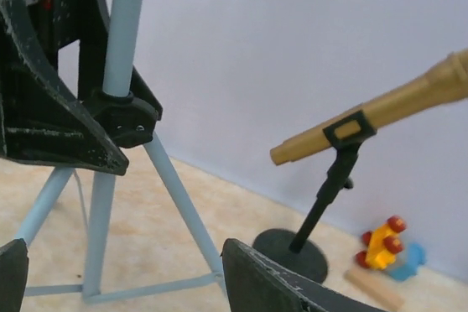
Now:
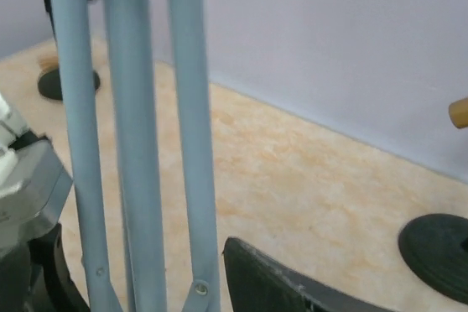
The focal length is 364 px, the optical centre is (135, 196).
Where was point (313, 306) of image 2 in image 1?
on the gripper
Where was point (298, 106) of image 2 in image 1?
[180, 153]
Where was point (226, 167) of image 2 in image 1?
[126, 198]
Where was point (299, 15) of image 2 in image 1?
[178, 85]
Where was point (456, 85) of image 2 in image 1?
[280, 141]
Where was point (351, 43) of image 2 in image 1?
[213, 107]
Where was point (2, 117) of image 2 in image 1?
moved
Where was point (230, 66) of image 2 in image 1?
hidden
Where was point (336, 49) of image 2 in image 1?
[204, 111]
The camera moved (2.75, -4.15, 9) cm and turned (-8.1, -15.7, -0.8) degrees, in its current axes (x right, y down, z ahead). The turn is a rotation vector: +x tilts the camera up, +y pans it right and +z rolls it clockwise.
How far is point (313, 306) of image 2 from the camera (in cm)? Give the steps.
Same point in image 1: it moves with the camera, so can't triangulate
Depth ≈ 8.1 cm
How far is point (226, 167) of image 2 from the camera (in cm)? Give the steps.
Same point in image 1: (126, 198)
Lens distortion: small
With the camera's turn undone = (126, 198) rotated by (8.1, 15.7, 0.8) degrees = (229, 146)
Shift in y = 146 - 167 = -21 px
Pixels from centre = 146 - 196 = -50 px
Depth = (focal length × move down - pixels from centre × move ahead) / shift = (364 × (-4.15) - (-50) × 9) / (-21) = (-1510.6 - (-450)) / (-21) = -1060.6 / (-21) = 50.5 cm
